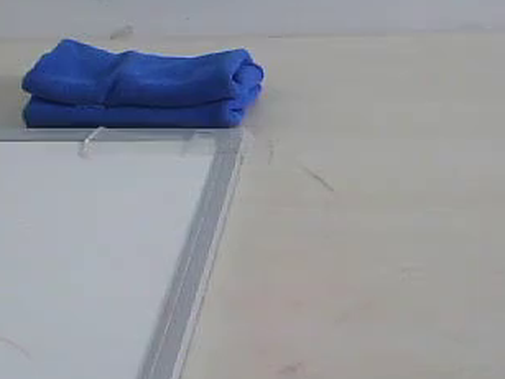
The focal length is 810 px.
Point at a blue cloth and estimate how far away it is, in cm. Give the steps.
Position in the image: (83, 84)
Opposite edges: (23, 83), (260, 83)
Span in the image = 260 − 23 = 237 px
Actual span ≈ 15.8 cm
Depth = focal length × actual span / span in the image = 810 × 15.8 / 237 = 54.0 cm
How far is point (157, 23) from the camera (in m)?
0.678
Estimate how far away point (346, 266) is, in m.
0.428
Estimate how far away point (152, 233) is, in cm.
45.7
